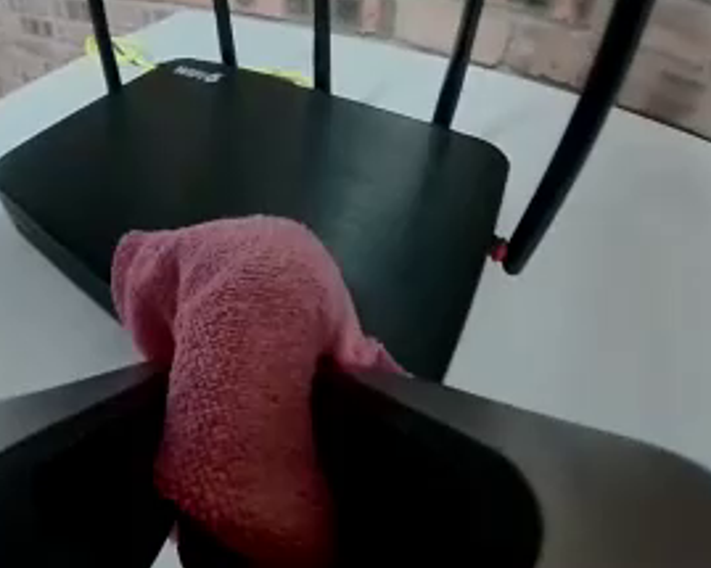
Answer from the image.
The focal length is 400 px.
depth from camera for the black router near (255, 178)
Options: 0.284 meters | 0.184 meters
0.184 meters
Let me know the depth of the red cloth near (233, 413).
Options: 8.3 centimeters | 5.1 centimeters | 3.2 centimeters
8.3 centimeters
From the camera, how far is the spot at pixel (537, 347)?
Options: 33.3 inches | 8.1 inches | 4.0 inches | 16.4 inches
8.1 inches
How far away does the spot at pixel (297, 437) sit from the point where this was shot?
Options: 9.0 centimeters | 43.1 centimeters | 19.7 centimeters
9.0 centimeters
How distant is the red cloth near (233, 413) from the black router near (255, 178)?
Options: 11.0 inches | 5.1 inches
5.1 inches
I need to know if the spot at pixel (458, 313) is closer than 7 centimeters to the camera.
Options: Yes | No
No
